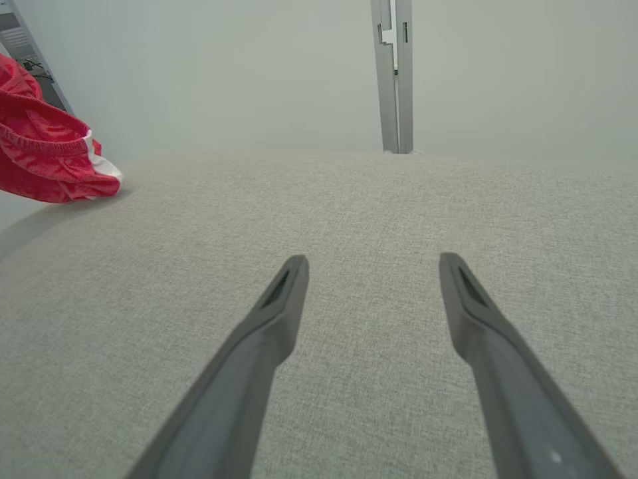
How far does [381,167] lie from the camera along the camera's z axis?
0.406m

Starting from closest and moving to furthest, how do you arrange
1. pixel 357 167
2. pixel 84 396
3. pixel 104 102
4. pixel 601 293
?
1. pixel 601 293
2. pixel 84 396
3. pixel 357 167
4. pixel 104 102

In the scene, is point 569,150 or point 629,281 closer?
point 629,281

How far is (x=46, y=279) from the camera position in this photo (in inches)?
13.39

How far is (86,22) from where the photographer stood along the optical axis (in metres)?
0.883

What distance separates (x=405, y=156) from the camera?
0.437m

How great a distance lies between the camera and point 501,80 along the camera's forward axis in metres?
0.601

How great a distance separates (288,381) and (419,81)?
66.6 centimetres

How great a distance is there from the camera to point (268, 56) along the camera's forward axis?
0.759 m

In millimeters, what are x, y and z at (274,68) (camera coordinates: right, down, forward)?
(-103, -395, 771)

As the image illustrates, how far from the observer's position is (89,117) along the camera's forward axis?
3.553 ft

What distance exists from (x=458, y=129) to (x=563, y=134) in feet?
0.694

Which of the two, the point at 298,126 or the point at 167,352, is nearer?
the point at 167,352

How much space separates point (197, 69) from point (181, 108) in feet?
0.432

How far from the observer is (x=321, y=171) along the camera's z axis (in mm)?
420

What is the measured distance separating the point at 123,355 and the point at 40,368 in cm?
6.9

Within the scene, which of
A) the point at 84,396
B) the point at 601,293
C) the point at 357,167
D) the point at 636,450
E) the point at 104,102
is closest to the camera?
the point at 636,450

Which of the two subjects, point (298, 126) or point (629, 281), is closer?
point (629, 281)

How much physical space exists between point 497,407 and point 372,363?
0.139m

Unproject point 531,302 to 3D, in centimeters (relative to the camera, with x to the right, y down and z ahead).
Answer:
(13.9, 4.2, 19.9)

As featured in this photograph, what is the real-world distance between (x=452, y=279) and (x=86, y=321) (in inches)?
11.70

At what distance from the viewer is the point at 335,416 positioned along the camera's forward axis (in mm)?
178

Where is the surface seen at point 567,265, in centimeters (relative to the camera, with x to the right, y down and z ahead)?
(18.1, 1.9, 21.7)
